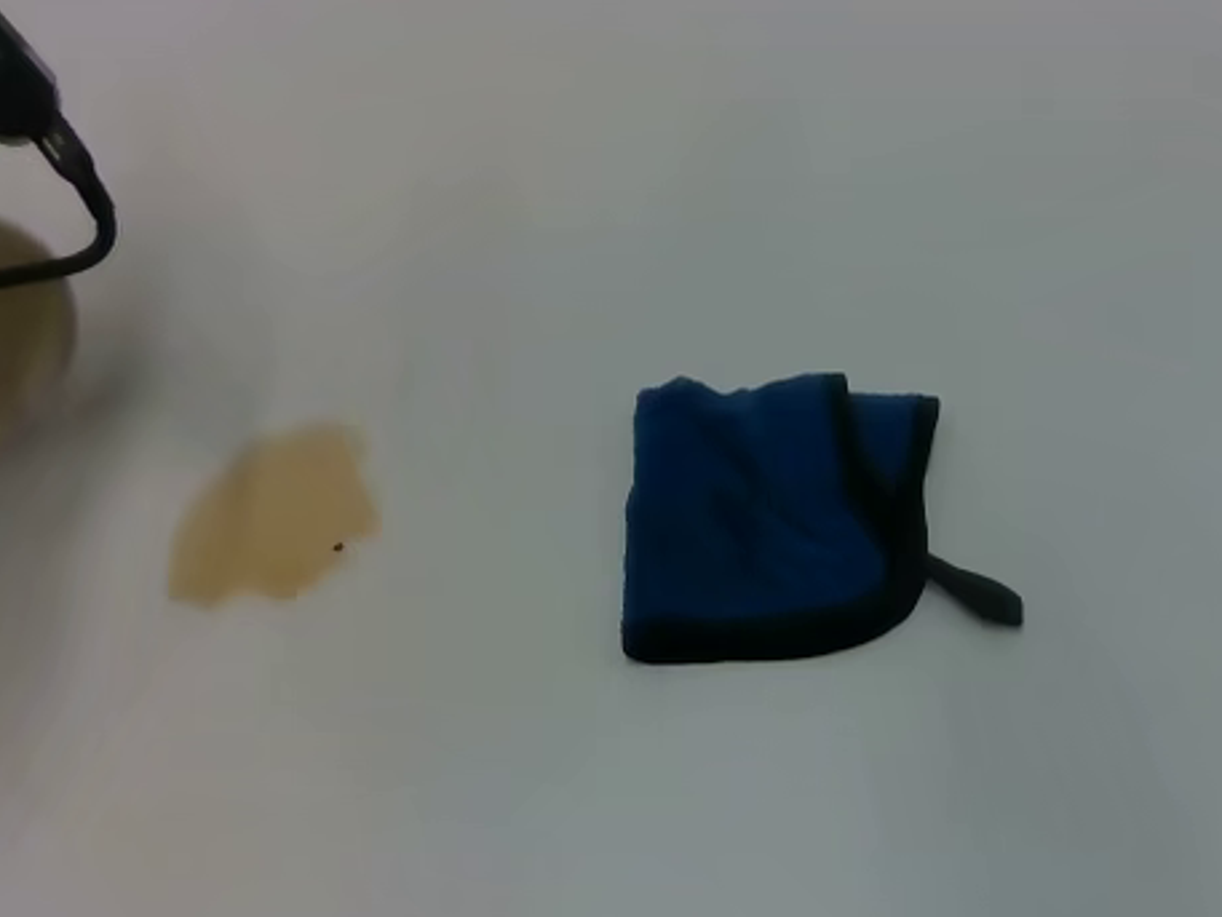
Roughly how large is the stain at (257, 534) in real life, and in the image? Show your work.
True span ≈ 8.5 cm
Endpoints: (180, 598), (362, 449)
Span in the image = √((362 - 180)² + (598 - 449)²) = 235 px
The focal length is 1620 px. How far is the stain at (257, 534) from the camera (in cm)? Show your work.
Distance from the camera = focal length · true span / span in the image = 1620 · 8.5 / 235 = 58.6 cm
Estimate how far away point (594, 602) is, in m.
0.57
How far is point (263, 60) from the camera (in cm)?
75.1
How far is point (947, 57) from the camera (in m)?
0.73
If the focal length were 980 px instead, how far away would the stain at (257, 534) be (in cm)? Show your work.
Distance from the camera = focal length · true span / span in the image = 980 · 8.5 / 235 = 35.4 cm
